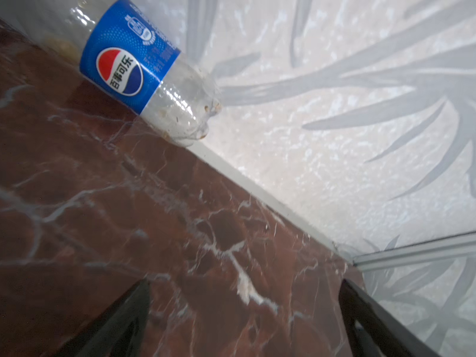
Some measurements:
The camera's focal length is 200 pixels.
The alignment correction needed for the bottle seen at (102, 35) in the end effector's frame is 8.3 centimeters left and 10.5 centimeters up.
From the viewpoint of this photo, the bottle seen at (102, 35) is 12.1 centimeters away.
